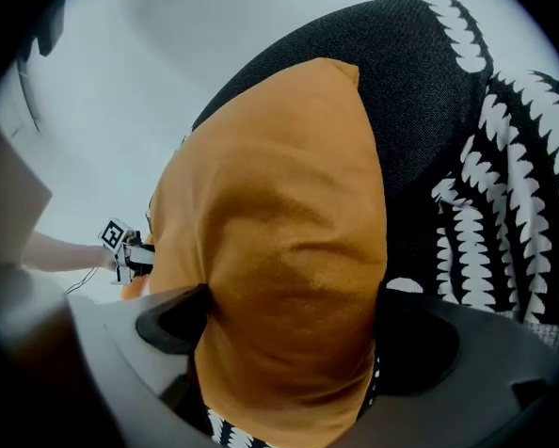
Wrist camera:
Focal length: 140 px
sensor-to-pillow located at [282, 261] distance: 0.080 m.
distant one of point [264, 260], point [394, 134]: Point [394, 134].
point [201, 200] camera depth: 0.110 m.
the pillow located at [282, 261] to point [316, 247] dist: 0.021 m.
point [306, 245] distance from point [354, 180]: 0.052 m.
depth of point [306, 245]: 0.077 m.
